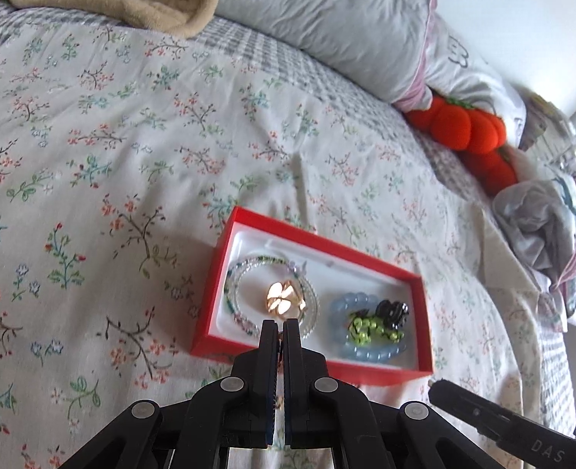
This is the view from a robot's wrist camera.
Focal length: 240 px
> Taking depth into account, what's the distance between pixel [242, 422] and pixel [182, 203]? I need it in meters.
Roughly 0.204 m
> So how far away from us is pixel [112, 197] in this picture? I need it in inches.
Roughly 7.9 in
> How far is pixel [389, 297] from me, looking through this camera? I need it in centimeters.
Roughly 23.1 cm
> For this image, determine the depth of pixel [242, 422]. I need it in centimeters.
Roughly 6.3 cm
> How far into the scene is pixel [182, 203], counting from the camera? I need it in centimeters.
Roughly 23.4 cm
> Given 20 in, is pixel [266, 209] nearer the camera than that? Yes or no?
Yes
